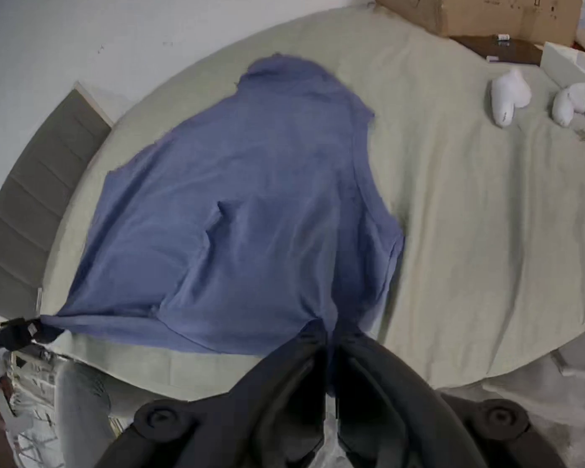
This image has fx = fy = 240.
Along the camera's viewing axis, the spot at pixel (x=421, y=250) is 18.3 centimetres out.
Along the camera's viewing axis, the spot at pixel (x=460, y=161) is 20.4 centimetres out.
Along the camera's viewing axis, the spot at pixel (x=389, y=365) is 6.6 centimetres out.
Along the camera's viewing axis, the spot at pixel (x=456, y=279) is 16.2 centimetres out.
